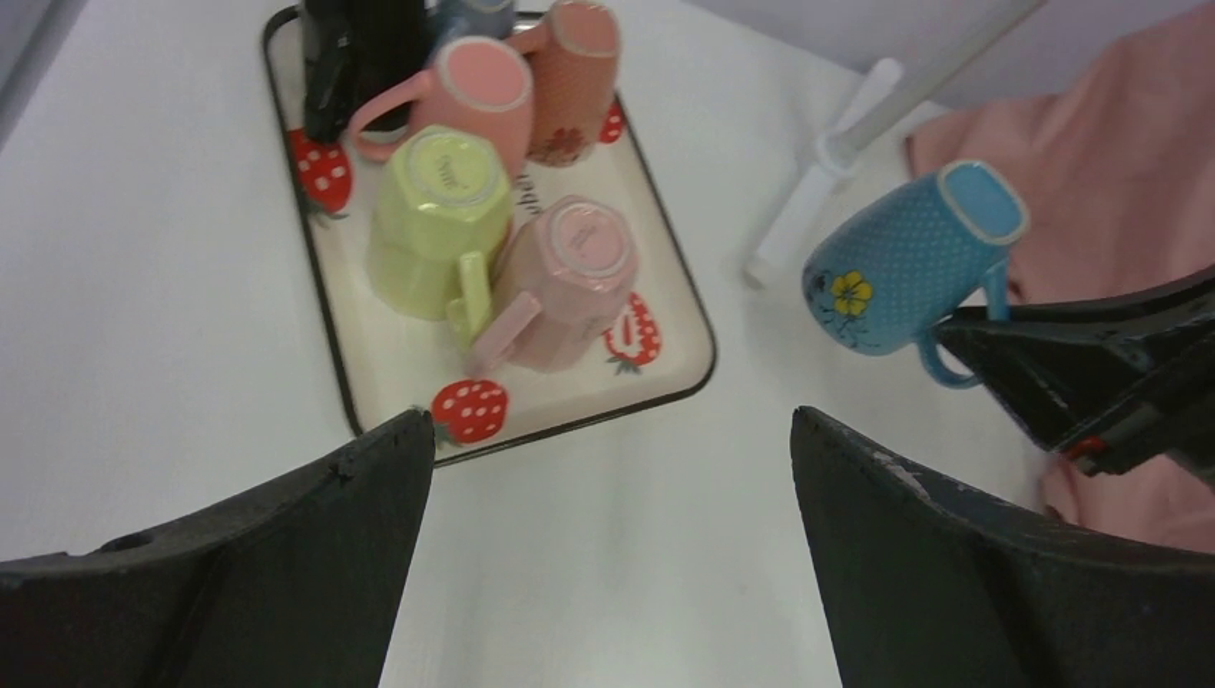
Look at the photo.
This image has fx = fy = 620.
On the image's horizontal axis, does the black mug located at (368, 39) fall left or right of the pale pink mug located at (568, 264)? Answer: left
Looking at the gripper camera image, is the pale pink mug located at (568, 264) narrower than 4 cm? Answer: no
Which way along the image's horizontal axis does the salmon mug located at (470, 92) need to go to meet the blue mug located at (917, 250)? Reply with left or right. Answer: right
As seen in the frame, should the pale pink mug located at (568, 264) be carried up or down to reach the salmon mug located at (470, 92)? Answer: up
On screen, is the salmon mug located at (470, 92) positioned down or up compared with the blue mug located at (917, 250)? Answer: up
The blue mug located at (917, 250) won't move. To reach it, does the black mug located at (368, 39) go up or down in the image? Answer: down
